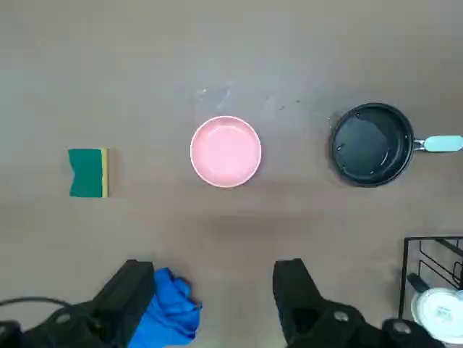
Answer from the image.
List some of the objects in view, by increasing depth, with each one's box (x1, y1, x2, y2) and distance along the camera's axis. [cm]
1. white round lid: [415, 288, 463, 344]; 49.5 cm
2. black frying pan: [330, 103, 463, 186]; 56.6 cm
3. pink plate: [190, 116, 261, 188]; 56.8 cm
4. green sponge: [69, 148, 108, 198]; 57.0 cm
5. black wire dish rack: [398, 236, 463, 319]; 60.7 cm
6. blue cloth: [128, 268, 202, 348]; 60.8 cm

